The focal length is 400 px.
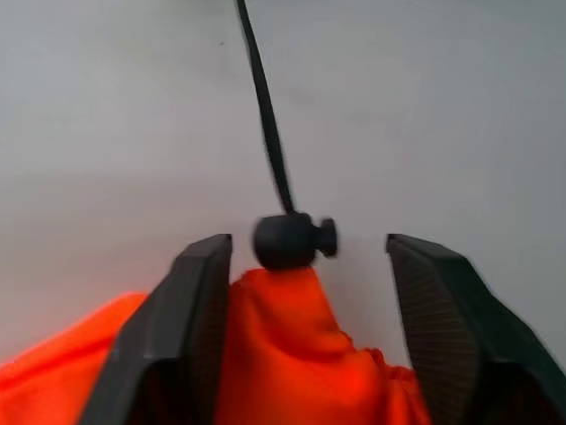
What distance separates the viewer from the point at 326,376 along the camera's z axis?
8.7 centimetres

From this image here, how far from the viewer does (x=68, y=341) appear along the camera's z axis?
0.302 feet

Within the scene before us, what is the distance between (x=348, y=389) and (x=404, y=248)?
0.034 meters

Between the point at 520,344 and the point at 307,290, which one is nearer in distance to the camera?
the point at 520,344

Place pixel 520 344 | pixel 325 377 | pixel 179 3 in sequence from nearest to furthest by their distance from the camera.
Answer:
pixel 520 344, pixel 325 377, pixel 179 3

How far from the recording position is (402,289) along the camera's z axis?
0.305 ft

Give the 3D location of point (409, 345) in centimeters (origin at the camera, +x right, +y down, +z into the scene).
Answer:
(2.7, 2.9, 8.6)

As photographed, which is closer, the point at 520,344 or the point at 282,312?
the point at 520,344

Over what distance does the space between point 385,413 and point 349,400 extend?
11 millimetres

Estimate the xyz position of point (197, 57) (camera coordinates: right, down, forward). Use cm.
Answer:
(-3.4, -6.2, 15.9)

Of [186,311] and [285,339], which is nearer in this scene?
[186,311]

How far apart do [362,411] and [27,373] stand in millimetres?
73

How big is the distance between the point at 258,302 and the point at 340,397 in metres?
0.029

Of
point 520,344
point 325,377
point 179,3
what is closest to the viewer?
point 520,344

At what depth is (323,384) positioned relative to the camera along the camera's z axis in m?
0.086

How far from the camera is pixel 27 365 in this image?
87mm

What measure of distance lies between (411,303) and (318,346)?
23mm

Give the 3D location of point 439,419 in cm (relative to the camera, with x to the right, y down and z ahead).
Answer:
(2.8, 3.8, 7.2)

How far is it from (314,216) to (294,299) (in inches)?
1.13

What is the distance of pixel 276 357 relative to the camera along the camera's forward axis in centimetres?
9.1

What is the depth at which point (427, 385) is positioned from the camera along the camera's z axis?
0.077 m

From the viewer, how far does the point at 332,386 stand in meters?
0.086

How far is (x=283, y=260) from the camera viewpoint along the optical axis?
90 millimetres
